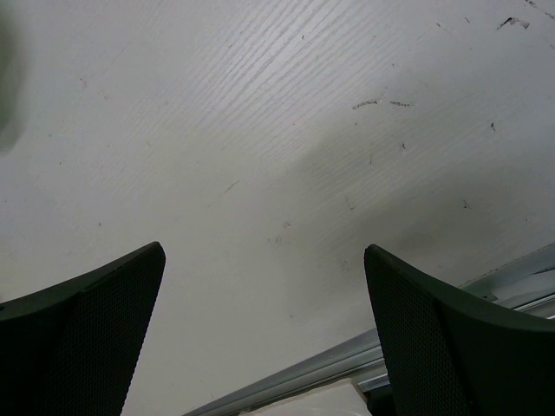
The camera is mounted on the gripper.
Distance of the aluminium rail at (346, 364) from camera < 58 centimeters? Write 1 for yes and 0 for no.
1
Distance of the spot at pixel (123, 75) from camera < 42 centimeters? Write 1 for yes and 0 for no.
1
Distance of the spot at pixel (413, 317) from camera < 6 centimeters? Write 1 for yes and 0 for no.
0
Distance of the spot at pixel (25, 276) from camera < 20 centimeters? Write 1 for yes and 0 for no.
0
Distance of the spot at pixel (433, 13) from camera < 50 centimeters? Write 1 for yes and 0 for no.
1
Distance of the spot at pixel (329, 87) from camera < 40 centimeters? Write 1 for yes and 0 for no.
1
